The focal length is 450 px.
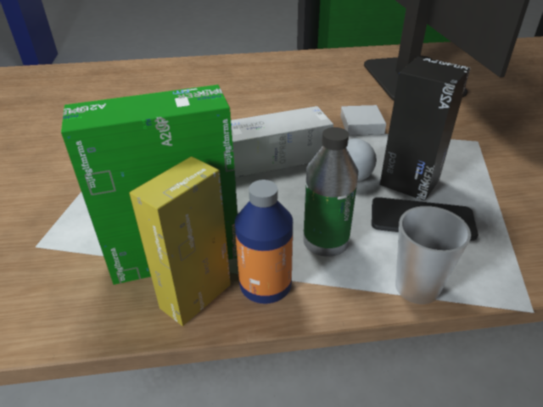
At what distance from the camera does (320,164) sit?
0.525m

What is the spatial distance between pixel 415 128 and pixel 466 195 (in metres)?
0.150

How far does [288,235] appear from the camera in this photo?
0.486 m

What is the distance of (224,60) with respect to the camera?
112.2 cm

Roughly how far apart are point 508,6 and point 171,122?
552 mm

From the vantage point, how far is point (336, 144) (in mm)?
506

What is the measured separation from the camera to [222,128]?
0.471m

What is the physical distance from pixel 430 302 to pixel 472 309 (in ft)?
0.154

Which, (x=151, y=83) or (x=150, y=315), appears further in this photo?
(x=151, y=83)

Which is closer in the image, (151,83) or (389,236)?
(389,236)

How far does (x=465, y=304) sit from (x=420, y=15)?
2.055 feet

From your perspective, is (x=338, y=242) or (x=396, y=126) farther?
(x=396, y=126)

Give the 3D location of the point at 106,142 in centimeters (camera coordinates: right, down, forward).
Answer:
(-16.1, -6.0, 44.3)

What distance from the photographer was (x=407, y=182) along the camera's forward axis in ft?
2.238

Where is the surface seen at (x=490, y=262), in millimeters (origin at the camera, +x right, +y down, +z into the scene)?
(282, 76, 584)

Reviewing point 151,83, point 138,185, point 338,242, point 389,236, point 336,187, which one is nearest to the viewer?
point 138,185

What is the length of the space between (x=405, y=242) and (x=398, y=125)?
0.220 m

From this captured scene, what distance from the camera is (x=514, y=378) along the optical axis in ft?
4.363

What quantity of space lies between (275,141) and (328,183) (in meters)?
0.216

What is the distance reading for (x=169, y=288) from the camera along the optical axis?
480 millimetres

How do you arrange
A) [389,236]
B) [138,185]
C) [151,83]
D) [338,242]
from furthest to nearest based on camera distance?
[151,83] > [389,236] > [338,242] > [138,185]

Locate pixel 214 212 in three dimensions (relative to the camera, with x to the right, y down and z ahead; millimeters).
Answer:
(-60, 9, 472)

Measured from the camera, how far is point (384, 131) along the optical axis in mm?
834
